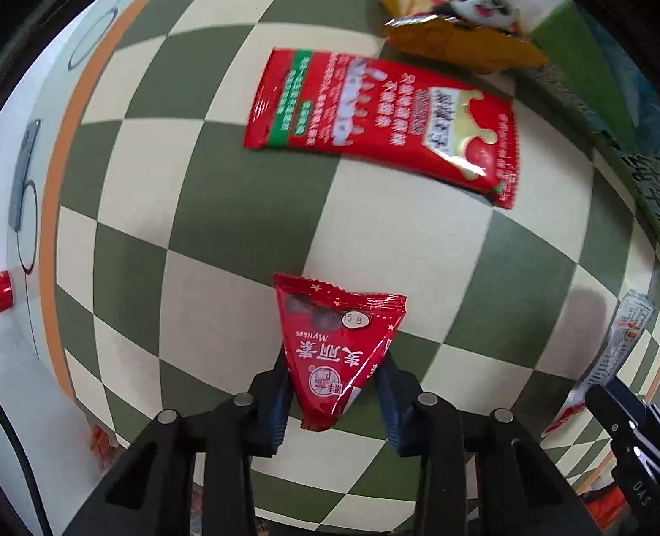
### What distance is point [522, 107] from the camera at?
approximately 91 mm

### What distance is point [436, 193] from the camera at?
approximately 103 mm

### What distance is point [538, 210] from the camera at?
approximately 99 mm

### What distance is point [503, 356] from the camera at?
approximately 112 mm

### What distance is point [286, 350] from the camera at?
approximately 93 mm

### What distance is point [203, 434] from the camera at?
approximately 62 mm

### Depth estimate for point [518, 244], please.
approximately 103 mm

